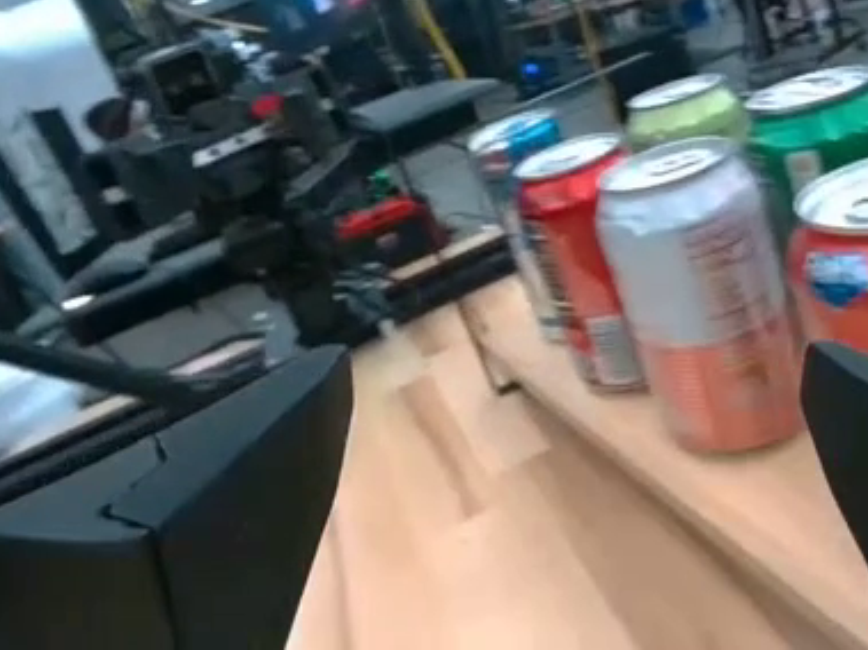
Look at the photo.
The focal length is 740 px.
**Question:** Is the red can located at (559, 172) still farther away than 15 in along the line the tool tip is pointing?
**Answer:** no

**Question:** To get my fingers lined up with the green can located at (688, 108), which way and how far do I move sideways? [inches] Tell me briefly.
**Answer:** About 3.1 in to the right.

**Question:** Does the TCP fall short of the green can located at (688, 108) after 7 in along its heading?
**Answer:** yes

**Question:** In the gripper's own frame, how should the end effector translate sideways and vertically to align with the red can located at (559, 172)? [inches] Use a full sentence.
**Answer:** Move the gripper 0.3 in to the right and 1.5 in down.

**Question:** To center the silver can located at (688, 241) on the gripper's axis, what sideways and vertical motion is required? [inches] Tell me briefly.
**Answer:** Move 2.0 in to the right and 1.6 in down.

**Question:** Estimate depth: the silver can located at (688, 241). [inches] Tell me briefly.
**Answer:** Estimated at 10.9 in.

